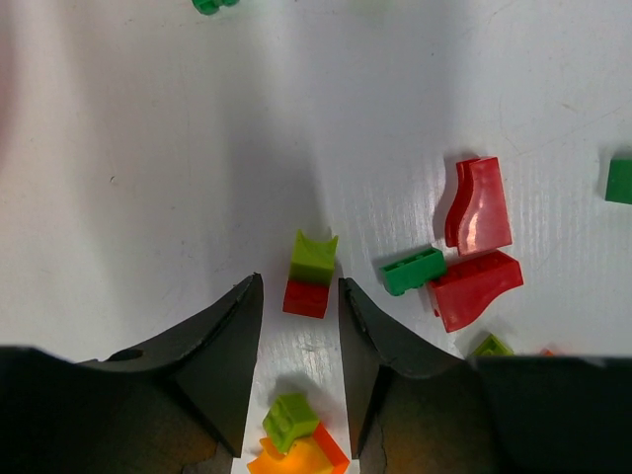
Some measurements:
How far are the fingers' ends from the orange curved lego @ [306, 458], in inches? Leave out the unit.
2.7

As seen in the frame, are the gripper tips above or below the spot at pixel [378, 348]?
above

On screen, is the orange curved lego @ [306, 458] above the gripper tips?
no

